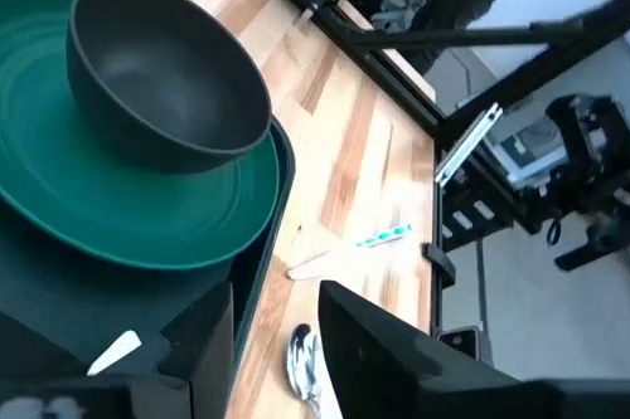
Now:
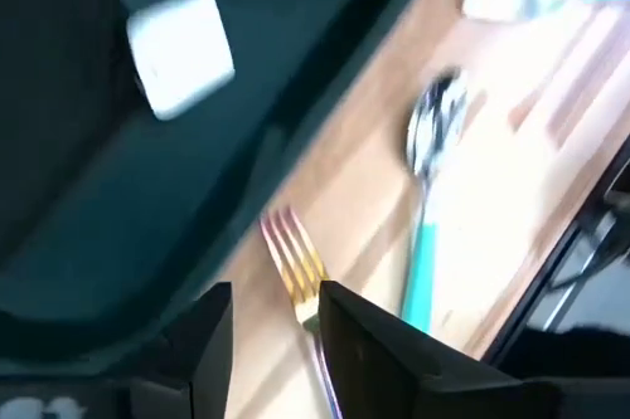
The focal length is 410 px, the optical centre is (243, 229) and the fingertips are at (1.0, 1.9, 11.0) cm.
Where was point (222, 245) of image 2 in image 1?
out of view
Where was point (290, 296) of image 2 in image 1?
out of view
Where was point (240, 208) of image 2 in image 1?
out of view
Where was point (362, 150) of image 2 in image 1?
[260, 396]
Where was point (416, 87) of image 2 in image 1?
[282, 337]
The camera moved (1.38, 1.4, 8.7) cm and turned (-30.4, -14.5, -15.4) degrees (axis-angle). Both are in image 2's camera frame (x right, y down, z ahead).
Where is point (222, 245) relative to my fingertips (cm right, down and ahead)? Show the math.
In image 1: out of view, so can't triangulate
Estimated depth ≈ 21.1 cm
Right of the camera = (x − centre x) × depth ÷ focal length = (222 − 243) × 21.1 ÷ 410 = -1.1 cm
Down from the camera = (y − centre y) × depth ÷ focal length = (245 − 229) × 21.1 ÷ 410 = 0.8 cm
Offset = (right, down, depth) − fingertips = (-1.1, 0.8, 21.1) − (1.0, 1.9, 11.0) = (-2.1, -1.1, 10.1) cm
Between the fingers? no
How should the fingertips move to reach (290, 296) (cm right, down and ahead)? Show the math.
In image 1: out of view, so can't triangulate
Estimated depth ≈ 24.8 cm
Right of the camera = (x − centre x) × depth ÷ focal length = (290 − 243) × 24.8 ÷ 410 = 2.8 cm
Down from the camera = (y − centre y) × depth ÷ focal length = (296 − 229) × 24.8 ÷ 410 = 4.1 cm
Offset = (right, down, depth) − fingertips = (2.8, 4.1, 24.8) − (1.0, 1.9, 11.0) = (1.8, 2.2, 13.8) cm
Between the fingers? no
